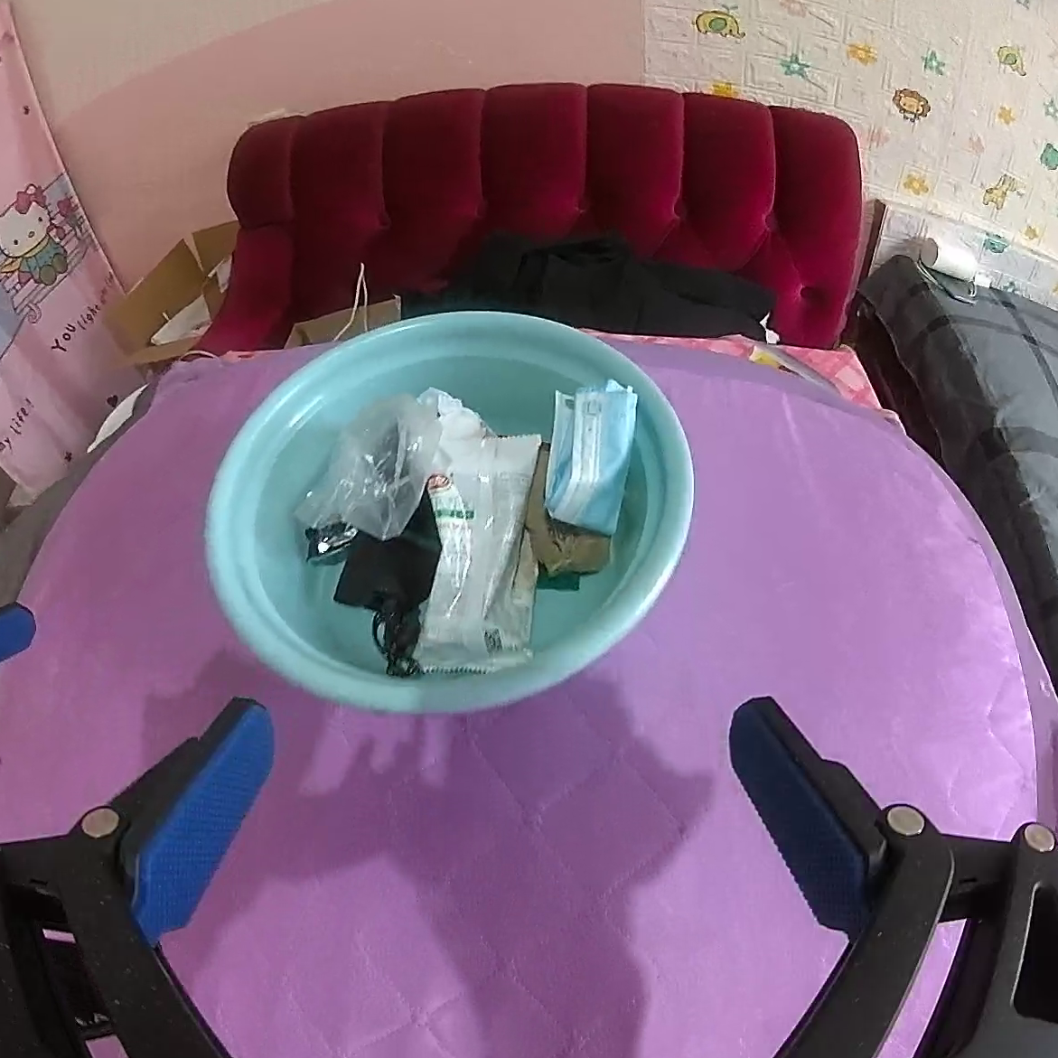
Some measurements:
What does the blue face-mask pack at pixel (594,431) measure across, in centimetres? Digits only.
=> 4.4
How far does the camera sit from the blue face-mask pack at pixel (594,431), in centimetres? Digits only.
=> 29.2
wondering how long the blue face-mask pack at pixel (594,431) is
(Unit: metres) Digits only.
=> 0.079
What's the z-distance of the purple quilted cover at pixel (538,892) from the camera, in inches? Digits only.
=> 9.8
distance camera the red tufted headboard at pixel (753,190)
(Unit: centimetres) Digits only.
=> 77.3
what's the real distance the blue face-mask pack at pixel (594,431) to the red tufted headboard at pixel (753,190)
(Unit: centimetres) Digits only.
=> 84.3
